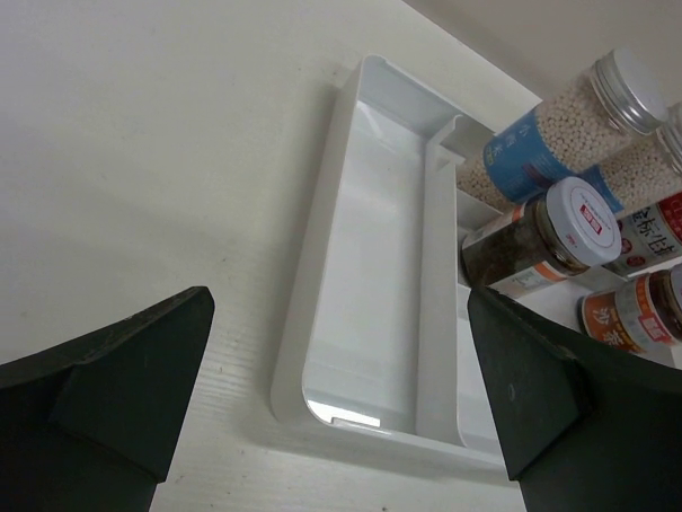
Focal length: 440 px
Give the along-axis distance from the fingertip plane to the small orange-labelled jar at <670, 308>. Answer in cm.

Roughly 9.5 cm

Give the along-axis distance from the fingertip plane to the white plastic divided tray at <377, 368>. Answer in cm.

Roughly 3.3 cm

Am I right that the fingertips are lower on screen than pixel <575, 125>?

Yes

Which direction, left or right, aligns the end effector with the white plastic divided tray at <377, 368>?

Right

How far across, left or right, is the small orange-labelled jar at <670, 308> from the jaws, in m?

0.250 m right

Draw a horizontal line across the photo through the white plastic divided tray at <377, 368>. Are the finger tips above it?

Yes

